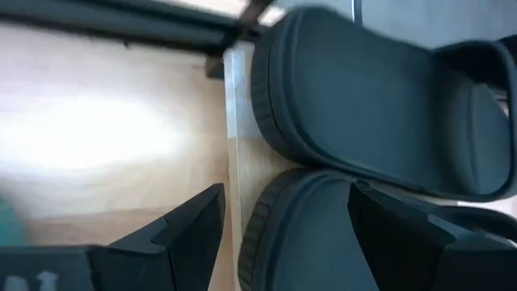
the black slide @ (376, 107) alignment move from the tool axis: right: 5cm / up: 3cm
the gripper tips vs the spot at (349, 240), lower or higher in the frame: higher
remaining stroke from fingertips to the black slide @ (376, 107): 3cm
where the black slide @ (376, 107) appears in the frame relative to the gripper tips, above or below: above
